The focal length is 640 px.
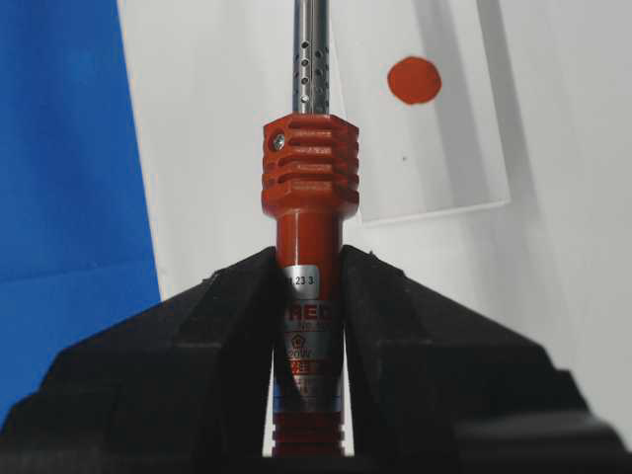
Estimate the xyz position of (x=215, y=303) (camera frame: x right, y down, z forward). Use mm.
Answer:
(-16, 9, 105)

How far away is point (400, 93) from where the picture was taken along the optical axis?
0.772ft

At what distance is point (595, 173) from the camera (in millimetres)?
246

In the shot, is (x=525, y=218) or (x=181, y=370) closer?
(x=181, y=370)

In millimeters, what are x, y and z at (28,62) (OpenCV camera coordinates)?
(-119, -77, 268)

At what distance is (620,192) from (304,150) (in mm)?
152

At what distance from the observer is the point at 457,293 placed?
0.24 meters

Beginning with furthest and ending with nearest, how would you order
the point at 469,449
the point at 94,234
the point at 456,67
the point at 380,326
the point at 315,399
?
the point at 94,234
the point at 456,67
the point at 315,399
the point at 380,326
the point at 469,449

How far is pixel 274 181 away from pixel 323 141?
1.5 cm

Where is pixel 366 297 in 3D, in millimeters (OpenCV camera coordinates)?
(9, 9, 109)

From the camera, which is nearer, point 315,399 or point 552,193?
point 315,399

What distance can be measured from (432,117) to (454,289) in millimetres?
66

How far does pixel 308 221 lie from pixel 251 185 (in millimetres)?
107

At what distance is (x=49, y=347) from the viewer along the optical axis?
0.26 metres

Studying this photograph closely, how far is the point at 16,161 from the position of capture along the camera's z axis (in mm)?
265

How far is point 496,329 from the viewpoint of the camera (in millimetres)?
91

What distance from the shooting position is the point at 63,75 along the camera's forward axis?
0.879 ft

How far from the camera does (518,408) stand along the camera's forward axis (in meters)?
0.07

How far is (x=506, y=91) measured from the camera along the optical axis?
25.1 cm

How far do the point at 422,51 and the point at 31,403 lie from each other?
7.95 inches

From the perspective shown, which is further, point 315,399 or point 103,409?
point 315,399

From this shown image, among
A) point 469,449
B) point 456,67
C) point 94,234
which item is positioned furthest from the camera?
point 94,234
